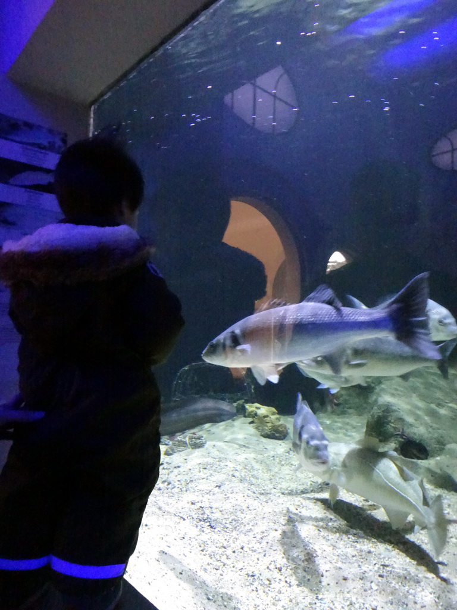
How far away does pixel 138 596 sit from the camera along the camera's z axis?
4.85 ft

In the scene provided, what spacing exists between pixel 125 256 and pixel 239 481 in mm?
2790

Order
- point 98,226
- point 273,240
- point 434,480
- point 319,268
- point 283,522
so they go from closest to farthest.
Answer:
1. point 98,226
2. point 283,522
3. point 434,480
4. point 319,268
5. point 273,240

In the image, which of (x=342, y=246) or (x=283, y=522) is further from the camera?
(x=342, y=246)

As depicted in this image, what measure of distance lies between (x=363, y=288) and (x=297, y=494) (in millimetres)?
4131

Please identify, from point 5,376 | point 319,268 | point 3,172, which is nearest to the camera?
point 5,376

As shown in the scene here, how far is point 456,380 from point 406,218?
3074mm

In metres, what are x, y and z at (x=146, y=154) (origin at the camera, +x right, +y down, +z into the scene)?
(-1.02, -1.88, 4.37)

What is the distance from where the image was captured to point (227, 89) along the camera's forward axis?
761 cm

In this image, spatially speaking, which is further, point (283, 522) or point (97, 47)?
point (283, 522)

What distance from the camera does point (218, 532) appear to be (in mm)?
2234

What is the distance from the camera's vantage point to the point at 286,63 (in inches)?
316

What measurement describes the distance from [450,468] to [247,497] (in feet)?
7.96

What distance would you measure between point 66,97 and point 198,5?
103 cm

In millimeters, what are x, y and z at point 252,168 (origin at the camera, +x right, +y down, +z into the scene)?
(531, -3008, 7680)

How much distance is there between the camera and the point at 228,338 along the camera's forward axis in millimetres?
2012

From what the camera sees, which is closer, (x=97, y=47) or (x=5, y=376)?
(x=5, y=376)

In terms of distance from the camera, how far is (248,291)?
23.7ft

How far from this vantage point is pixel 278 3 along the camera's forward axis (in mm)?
6074

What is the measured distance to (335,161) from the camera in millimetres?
7949

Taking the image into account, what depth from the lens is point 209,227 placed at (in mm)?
7570

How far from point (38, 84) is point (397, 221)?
617 cm

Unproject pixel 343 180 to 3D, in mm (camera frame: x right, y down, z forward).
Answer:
(2504, -2711, 7582)
